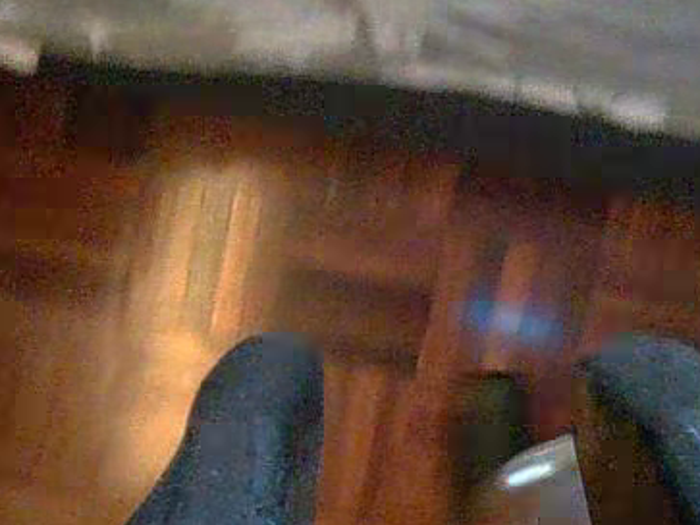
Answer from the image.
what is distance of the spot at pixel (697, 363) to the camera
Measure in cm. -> The spot at pixel (697, 363) sits about 8.5 centimetres away.
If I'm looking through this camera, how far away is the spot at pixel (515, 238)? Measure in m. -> Close to 0.650 metres.
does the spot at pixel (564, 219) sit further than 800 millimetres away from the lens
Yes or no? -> No
